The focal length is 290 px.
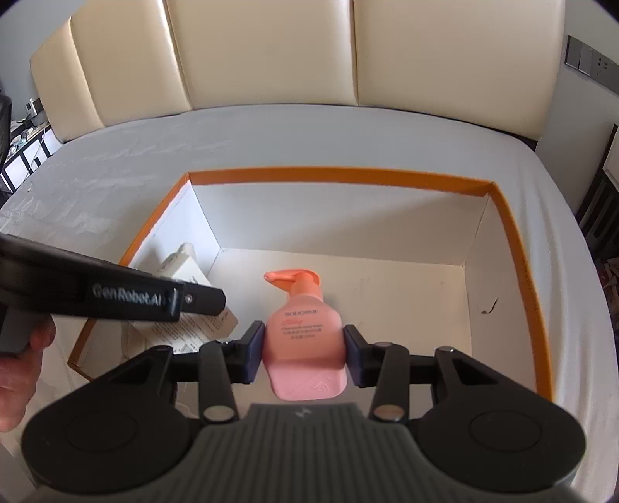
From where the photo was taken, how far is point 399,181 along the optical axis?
0.231 meters

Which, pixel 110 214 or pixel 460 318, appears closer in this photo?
pixel 460 318

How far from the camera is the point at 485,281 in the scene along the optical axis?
0.721 ft

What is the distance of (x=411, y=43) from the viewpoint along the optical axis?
43.9 centimetres

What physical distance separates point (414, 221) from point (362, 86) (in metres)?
0.465

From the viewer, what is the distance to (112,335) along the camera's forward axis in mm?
181

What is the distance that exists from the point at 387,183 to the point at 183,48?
70.8cm

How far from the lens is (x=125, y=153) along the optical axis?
2.053 ft

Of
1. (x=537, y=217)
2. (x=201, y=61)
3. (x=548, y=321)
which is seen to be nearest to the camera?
(x=548, y=321)

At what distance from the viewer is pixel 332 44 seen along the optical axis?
19.51 inches

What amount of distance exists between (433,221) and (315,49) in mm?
510

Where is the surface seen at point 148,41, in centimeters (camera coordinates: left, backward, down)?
(44.4, -54.3, -61.6)

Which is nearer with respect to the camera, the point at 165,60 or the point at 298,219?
the point at 298,219

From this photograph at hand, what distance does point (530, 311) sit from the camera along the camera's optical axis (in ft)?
0.451

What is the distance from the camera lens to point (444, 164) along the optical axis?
429 millimetres

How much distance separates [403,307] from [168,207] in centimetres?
24.6

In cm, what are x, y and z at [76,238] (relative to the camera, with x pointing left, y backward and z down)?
(43.8, -41.9, -4.2)

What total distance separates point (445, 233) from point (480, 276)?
5.5 cm

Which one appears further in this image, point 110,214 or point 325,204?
point 110,214

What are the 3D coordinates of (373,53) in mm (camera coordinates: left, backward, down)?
(-141, -485, -438)

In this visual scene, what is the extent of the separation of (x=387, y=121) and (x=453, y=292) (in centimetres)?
42.4

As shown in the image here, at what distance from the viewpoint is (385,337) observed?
0.255 m

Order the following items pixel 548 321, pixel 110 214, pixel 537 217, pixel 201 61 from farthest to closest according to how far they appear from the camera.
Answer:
pixel 201 61 → pixel 110 214 → pixel 537 217 → pixel 548 321
